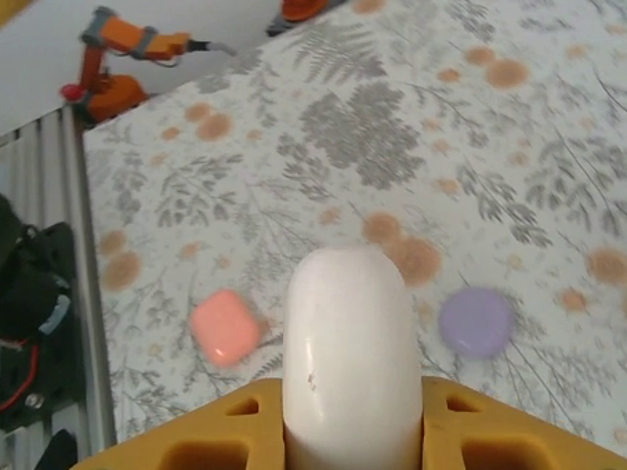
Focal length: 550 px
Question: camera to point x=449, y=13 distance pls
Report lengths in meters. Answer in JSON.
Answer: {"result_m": 0.582}

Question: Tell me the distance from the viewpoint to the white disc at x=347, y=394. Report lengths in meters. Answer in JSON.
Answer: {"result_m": 0.073}

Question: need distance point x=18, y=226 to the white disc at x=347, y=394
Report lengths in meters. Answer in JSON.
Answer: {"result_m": 0.432}

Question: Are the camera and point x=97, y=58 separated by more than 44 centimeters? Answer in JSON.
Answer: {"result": true}

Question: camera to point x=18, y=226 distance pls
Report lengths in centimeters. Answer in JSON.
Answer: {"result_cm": 43.6}

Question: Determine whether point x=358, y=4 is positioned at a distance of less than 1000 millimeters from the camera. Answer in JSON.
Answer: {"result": true}

